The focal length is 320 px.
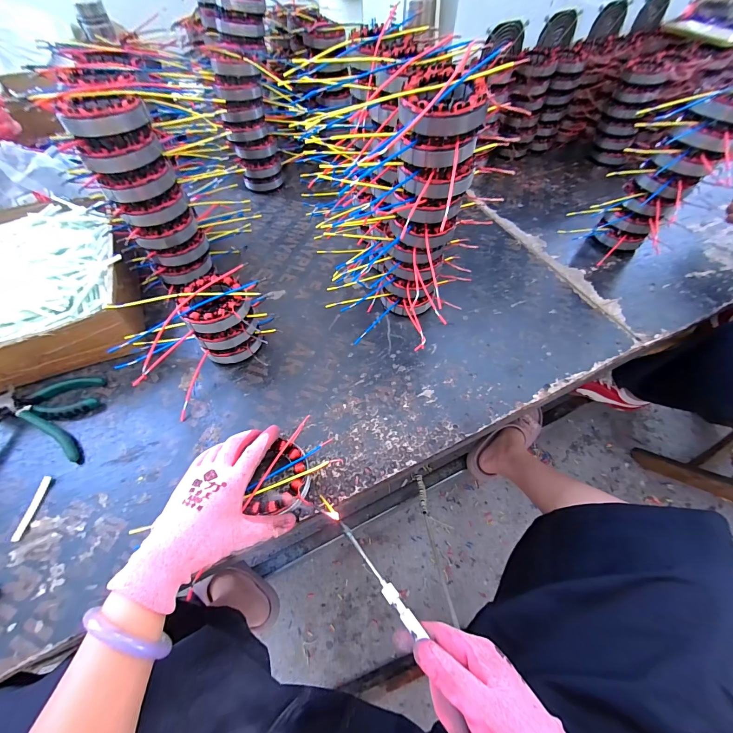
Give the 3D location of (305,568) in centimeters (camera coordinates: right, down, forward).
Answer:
(-15.2, 50.7, 80.8)

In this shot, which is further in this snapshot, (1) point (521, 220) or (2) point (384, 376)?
(1) point (521, 220)

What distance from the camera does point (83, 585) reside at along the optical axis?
327 mm

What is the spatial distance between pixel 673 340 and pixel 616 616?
1.030m

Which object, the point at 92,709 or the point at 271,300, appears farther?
the point at 271,300

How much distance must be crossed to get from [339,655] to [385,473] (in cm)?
62.3

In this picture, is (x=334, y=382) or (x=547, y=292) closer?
(x=334, y=382)

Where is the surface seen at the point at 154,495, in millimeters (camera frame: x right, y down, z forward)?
(-248, 150, 376)

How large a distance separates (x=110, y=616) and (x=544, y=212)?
88.6cm

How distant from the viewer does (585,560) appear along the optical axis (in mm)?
440

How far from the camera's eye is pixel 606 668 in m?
0.331

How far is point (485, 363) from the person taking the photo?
0.477 m

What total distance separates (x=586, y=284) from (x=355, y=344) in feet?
1.382

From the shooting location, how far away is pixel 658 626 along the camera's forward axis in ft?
1.084

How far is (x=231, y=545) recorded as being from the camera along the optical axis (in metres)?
0.297

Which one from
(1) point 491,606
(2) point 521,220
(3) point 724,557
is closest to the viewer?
(3) point 724,557

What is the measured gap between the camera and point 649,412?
1.011m

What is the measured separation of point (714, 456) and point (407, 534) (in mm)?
885

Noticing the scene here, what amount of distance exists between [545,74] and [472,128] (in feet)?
1.973

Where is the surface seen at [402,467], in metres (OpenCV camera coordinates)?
(0.043, 0.124, 0.393)

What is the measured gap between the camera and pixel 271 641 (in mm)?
732

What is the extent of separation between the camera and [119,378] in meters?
0.461

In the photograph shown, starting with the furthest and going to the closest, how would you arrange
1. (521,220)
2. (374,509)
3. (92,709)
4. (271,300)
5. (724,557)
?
(374,509) > (521,220) > (271,300) > (724,557) > (92,709)
